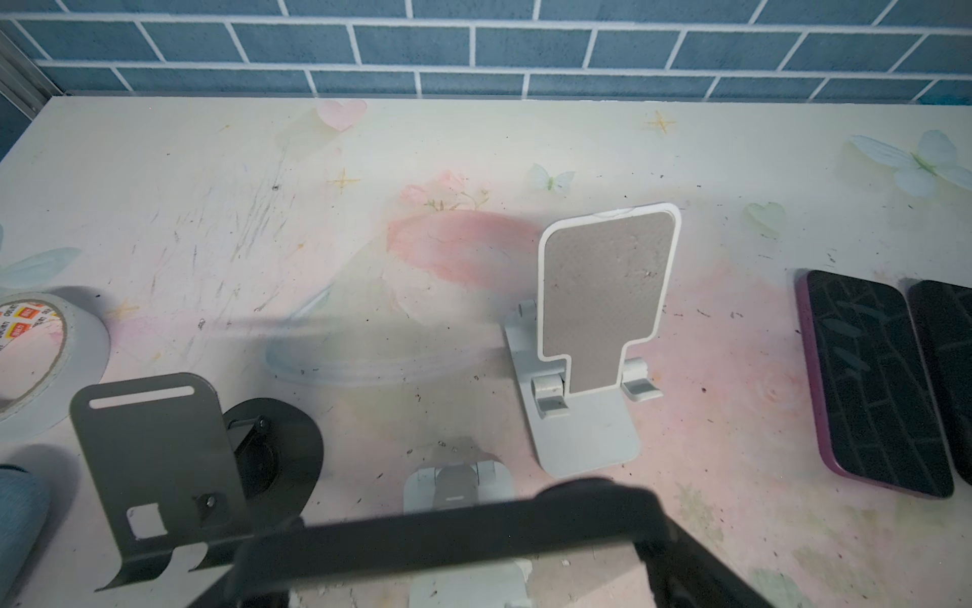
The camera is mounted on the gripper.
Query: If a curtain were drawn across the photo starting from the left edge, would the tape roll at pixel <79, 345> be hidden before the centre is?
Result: yes
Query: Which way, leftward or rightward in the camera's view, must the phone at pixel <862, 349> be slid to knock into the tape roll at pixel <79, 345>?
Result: leftward
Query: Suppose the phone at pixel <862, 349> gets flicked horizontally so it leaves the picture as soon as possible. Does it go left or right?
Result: right
